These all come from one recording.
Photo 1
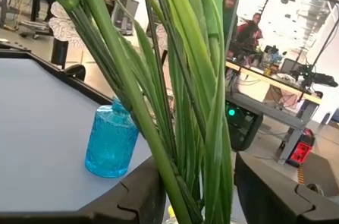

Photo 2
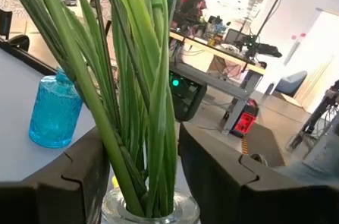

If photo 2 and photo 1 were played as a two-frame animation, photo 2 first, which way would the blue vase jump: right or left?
right

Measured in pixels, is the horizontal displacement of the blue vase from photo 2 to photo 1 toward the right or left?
right

